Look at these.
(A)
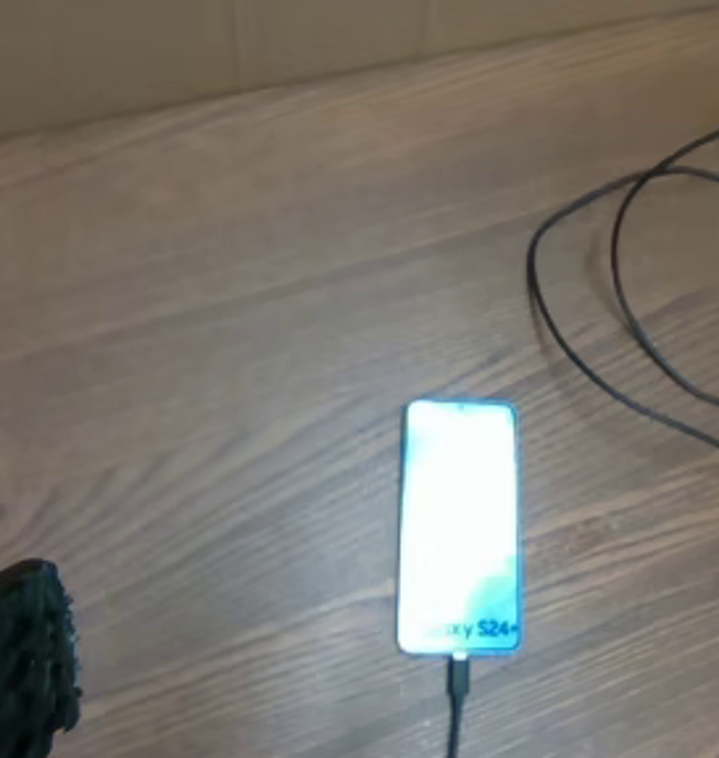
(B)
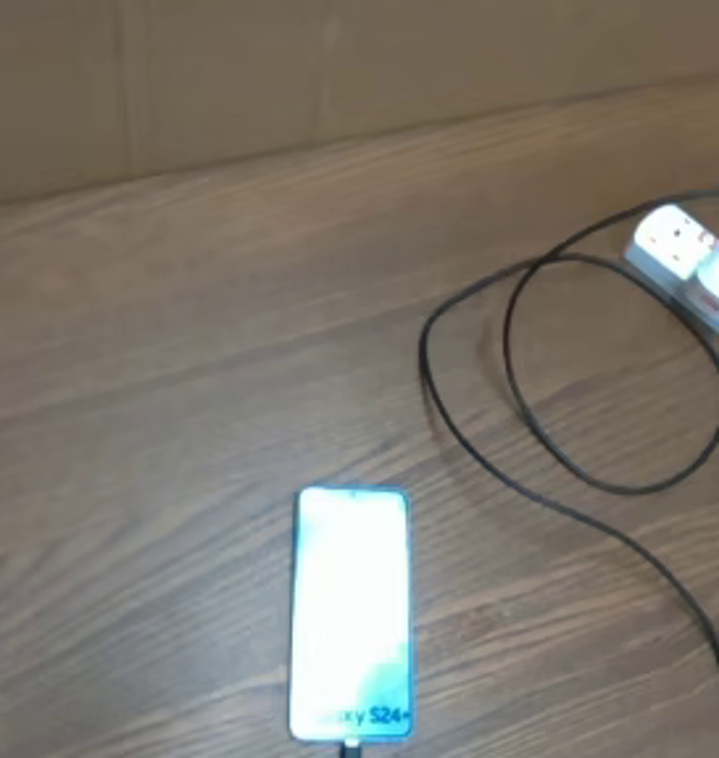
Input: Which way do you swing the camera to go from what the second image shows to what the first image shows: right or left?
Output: left
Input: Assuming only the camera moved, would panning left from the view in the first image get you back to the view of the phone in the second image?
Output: no
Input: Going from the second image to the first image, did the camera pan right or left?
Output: left
